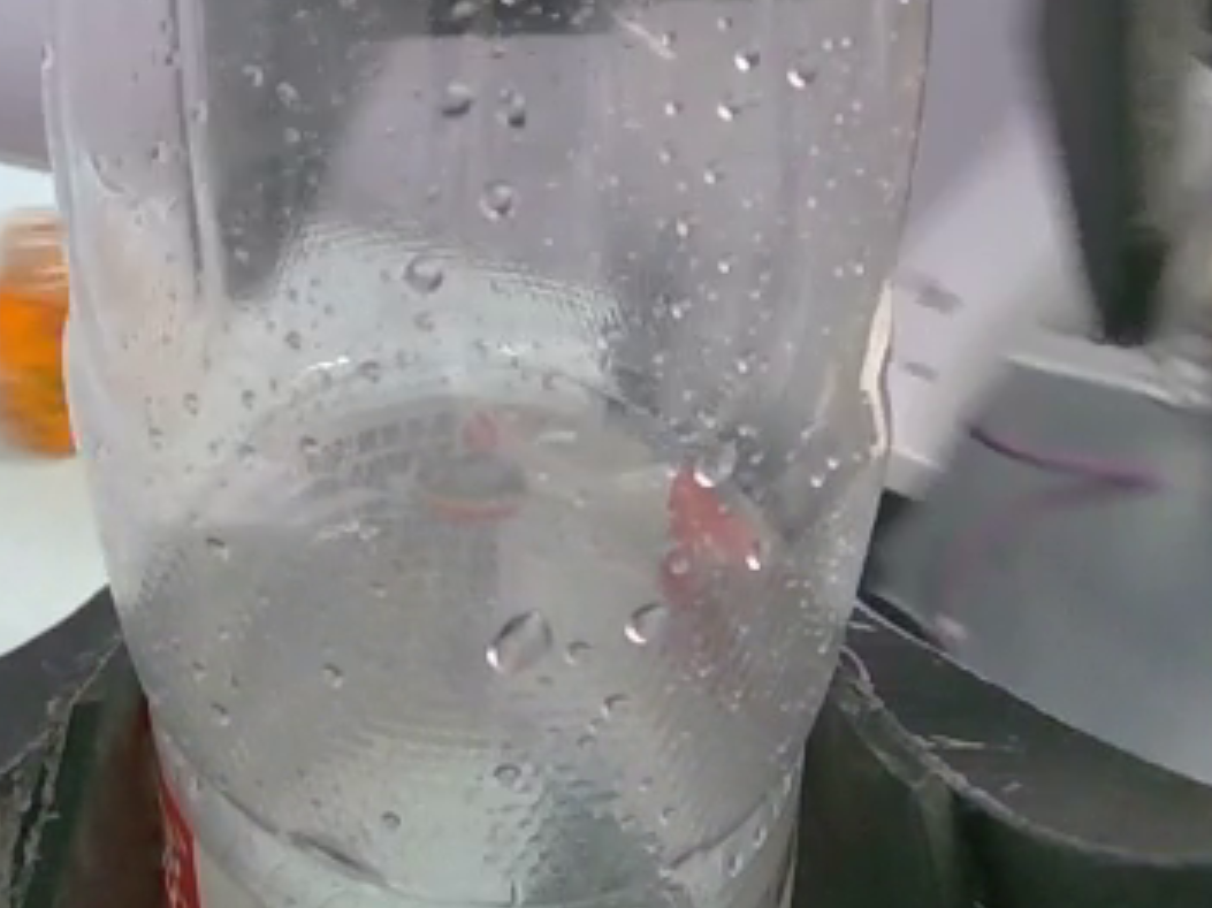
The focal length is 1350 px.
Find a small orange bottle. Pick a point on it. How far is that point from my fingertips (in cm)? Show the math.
Where the fingertips would meet: at (478, 547), depth ≈ 14.9 cm
Small orange bottle: at (25, 274), depth ≈ 60.0 cm
Ahead = object depth - fingertip depth = 60.0 - 14.9 = 45.1 cm
Right of the fingertips ≈ -20.8 cm
Down from the fingertips ≈ -6.8 cm
Distance = sqrt(ahead^2 + right^2 + down^2) = sqrt(45.1^2 + (-20.8)^2 + (-6.8)^2) = 50.1 cm
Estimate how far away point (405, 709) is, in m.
0.081
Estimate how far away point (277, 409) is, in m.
0.078
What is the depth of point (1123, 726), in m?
0.630
